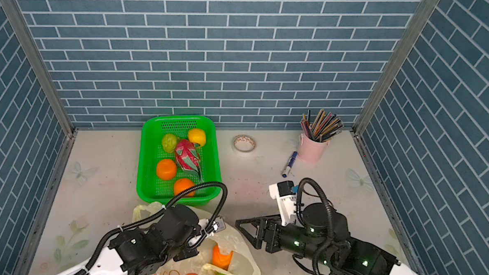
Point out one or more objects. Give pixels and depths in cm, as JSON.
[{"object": "yellow green pear", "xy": [169, 142], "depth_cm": 110.9}, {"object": "coloured pencils bunch", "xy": [321, 128], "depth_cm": 107.6}, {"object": "tape roll", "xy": [243, 143], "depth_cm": 118.8}, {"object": "pink pencil cup", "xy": [309, 151], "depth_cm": 110.6}]
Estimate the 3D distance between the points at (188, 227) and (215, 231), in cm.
10.1
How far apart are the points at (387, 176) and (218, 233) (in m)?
0.775
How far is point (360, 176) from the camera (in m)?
1.101
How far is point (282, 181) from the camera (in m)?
0.641
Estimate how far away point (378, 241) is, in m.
0.945
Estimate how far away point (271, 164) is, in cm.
112.4
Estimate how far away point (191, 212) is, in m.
0.616
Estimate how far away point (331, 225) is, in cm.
49.3
